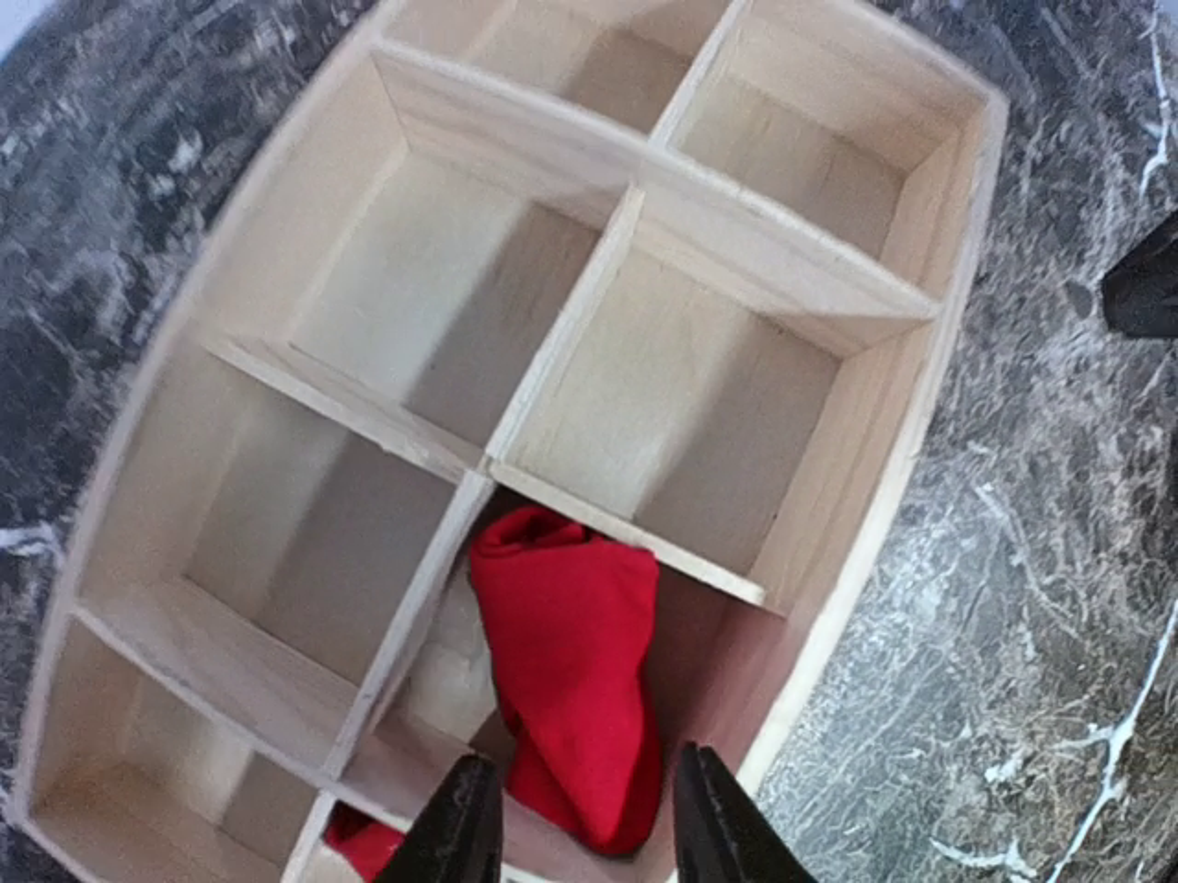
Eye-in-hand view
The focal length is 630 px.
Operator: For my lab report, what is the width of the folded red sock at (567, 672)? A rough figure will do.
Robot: 0.03 m
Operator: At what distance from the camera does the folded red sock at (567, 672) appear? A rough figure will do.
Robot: 0.13 m
